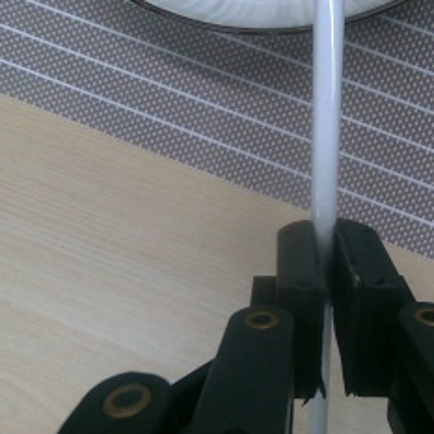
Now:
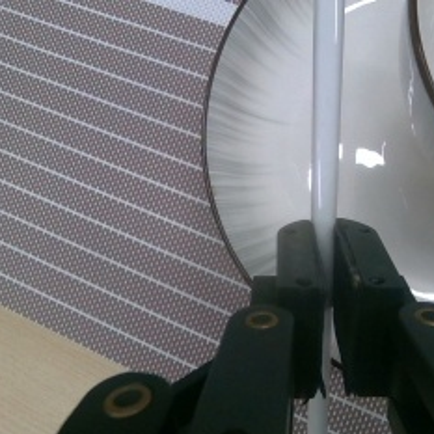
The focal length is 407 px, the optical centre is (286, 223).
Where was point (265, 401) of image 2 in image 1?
on the gripper
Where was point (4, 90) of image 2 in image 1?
out of view
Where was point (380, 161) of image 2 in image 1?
out of view
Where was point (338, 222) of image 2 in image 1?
on the gripper
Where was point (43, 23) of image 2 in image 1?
out of view
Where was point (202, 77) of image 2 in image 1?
out of view
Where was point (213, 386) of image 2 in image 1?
on the gripper
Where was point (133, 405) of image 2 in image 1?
on the gripper
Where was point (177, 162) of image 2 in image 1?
out of view
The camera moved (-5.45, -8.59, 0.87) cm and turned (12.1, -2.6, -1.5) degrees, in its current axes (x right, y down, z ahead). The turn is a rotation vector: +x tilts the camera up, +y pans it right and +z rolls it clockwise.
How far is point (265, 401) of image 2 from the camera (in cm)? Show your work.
Same point in image 1: it moves with the camera, so can't triangulate
Depth ~ 5.3 cm
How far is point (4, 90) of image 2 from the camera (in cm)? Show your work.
Same point in image 1: out of view, so can't triangulate
Depth ~ 18.9 cm
